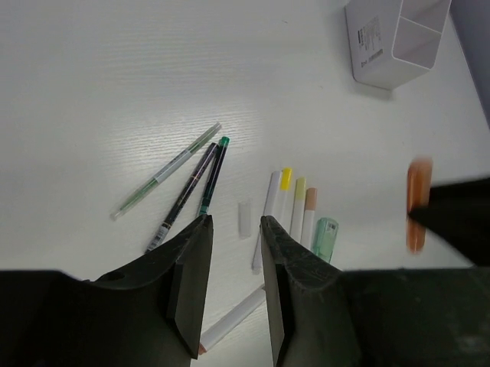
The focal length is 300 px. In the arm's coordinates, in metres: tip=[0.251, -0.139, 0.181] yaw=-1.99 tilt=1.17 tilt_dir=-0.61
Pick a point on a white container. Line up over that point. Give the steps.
White container: pixel (395, 34)
Where the gripper would land: (169, 241)
Gap right in the image ≈ 0.268 m
Gap up in the image ≈ 0.277 m
Image right, in the arm's axes = (cos(yaw), sin(yaw)) = (cos(-1.99), sin(-1.99)) = (-0.407, -0.913)
Image up, in the arm's axes = (-sin(yaw), cos(yaw)) = (0.913, -0.407)
Move = gap right × image right + gap up × image up = 0.268 × (-0.407, -0.913) + 0.277 × (0.913, -0.407) = (0.144, -0.357) m
Target = tip + move = (0.251, -0.139) + (0.144, -0.357) = (0.395, -0.496) m
Length of the move = √(0.144² + (-0.357)²) = 0.385 m
Lined up before the move (within 0.02 m)? 0.385 ≥ 0.02, so no
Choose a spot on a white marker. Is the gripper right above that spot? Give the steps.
White marker: pixel (310, 206)
Where the gripper would land: (169, 241)
Gap right in the image ≈ 0.174 m
Gap up in the image ≈ 0.049 m
Image right, in the arm's axes = (cos(yaw), sin(yaw)) = (cos(-1.99), sin(-1.99)) = (-0.407, -0.913)
Image up, in the arm's axes = (-sin(yaw), cos(yaw)) = (0.913, -0.407)
Move = gap right × image right + gap up × image up = 0.174 × (-0.407, -0.913) + 0.049 × (0.913, -0.407) = (-0.026, -0.179) m
Target = tip + move = (0.251, -0.139) + (-0.026, -0.179) = (0.225, -0.318) m
Length of the move = √((-0.026)² + (-0.179)²) = 0.181 m
Lined up (within 0.02 m)? 0.181 ≥ 0.02, so no
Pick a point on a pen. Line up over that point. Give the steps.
Pen: pixel (171, 167)
Where the gripper would land: (169, 241)
Gap right in the image ≈ -0.004 m
Gap up in the image ≈ 0.076 m
Image right, in the arm's axes = (cos(yaw), sin(yaw)) = (cos(-1.99), sin(-1.99)) = (-0.407, -0.913)
Image up, in the arm's axes = (-sin(yaw), cos(yaw)) = (0.913, -0.407)
Move = gap right × image right + gap up × image up = -0.004 × (-0.407, -0.913) + 0.076 × (0.913, -0.407) = (0.071, -0.027) m
Target = tip + move = (0.251, -0.139) + (0.071, -0.027) = (0.322, -0.166) m
Length of the move = √(0.071² + (-0.027)²) = 0.076 m
Lined up before the move (within 0.02 m)? 0.076 ≥ 0.02, so no
